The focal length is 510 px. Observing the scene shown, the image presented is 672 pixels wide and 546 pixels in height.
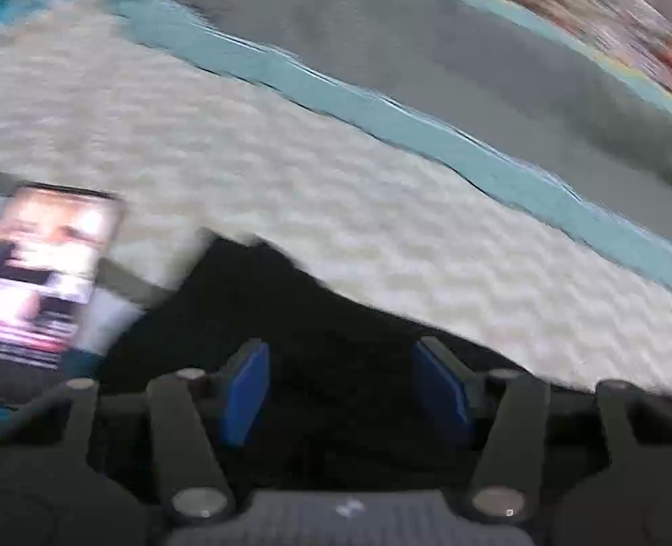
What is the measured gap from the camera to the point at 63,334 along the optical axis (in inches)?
9.46

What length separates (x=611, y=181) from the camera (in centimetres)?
54.4

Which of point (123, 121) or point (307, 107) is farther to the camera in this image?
point (307, 107)

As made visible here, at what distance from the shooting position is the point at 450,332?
1.037ft

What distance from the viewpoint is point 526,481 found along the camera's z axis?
64 mm

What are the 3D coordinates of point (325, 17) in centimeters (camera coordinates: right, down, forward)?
(-1.5, -32.4, 59.3)

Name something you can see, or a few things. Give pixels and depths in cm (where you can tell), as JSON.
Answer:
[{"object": "bed", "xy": [337, 201], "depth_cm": 38.1}, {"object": "phone", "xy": [30, 283], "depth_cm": 25.3}, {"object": "black pants", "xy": [337, 344]}]

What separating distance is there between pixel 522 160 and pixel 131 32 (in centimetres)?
46.8

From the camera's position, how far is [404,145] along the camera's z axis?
18.65 inches

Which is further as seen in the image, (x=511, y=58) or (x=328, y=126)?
(x=511, y=58)

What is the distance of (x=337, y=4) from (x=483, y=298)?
0.455 meters

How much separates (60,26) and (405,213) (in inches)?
16.77

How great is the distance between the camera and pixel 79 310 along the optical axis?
0.829 ft

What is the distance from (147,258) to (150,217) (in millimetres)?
37

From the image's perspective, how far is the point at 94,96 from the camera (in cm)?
40.7

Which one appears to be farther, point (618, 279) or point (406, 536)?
point (618, 279)

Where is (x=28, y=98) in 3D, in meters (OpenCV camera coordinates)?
(-0.279, -0.151, 0.379)

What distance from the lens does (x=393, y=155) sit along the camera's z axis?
454 millimetres
